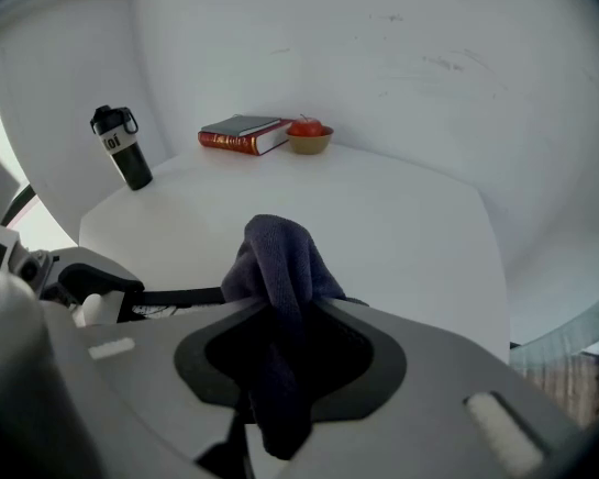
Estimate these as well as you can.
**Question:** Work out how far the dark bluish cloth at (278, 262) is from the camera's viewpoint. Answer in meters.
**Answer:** 0.108 meters

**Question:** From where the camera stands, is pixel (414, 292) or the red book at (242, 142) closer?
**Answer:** pixel (414, 292)

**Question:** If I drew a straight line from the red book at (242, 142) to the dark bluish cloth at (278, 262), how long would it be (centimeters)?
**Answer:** 37.9 centimeters

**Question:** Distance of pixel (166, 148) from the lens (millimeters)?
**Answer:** 1070 millimeters

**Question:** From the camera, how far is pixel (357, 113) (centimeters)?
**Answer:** 32.7 centimeters

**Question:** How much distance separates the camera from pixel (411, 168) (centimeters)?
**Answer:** 32.1 centimeters

